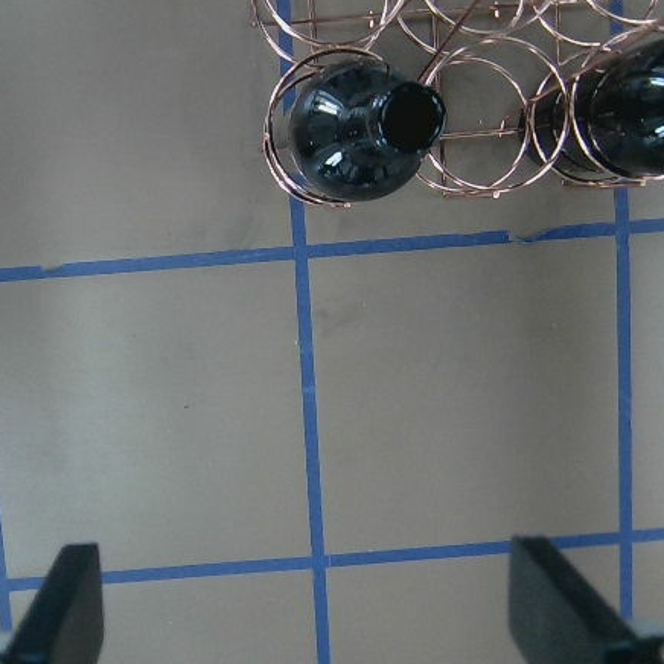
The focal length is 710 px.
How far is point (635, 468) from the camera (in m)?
0.543
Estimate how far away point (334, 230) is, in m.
0.522
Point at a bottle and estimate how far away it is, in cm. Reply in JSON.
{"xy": [389, 127], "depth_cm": 26.2}
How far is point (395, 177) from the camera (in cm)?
34.6
